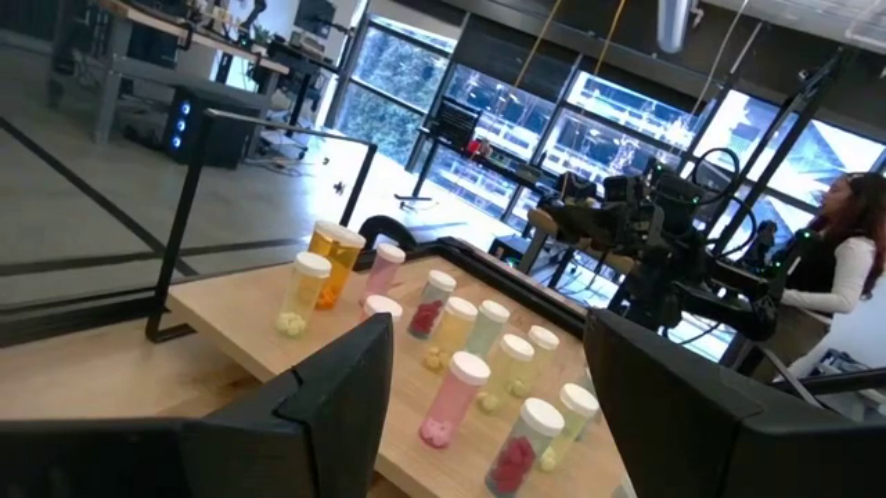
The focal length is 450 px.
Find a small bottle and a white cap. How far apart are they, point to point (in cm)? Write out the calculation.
Small bottle: pixel (468, 368), depth ≈ 28.2 cm
White cap: pixel (540, 414), depth ≈ 27.2 cm
Offset across the image ≈ 5.0 cm
Depth offset = 28.2 - 27.2 = 1.0 cm
Straight-line distance = sqrt(offset across the image^2 + depth offset^2) = sqrt(5.0^2 + 1.0^2) = 5.1 cm
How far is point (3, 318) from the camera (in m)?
0.286
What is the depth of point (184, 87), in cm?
293.2
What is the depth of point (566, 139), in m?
3.938
